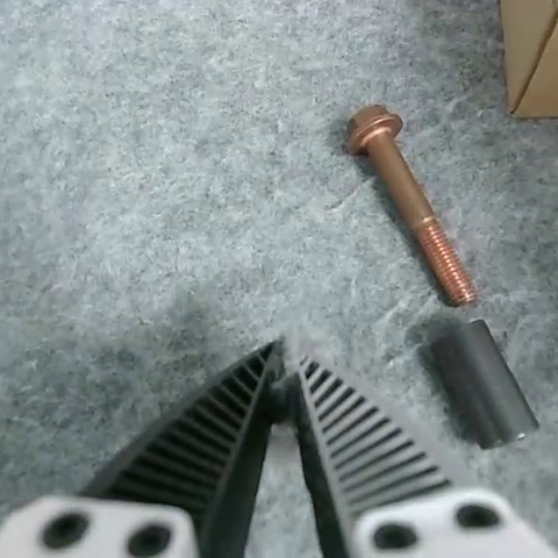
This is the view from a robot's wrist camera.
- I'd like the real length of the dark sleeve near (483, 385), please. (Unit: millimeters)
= 34
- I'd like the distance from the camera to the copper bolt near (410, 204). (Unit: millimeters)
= 171
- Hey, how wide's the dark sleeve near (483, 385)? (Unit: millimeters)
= 19
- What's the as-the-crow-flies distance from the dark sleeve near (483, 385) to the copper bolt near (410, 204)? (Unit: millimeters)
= 61
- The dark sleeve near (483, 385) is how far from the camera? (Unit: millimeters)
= 147
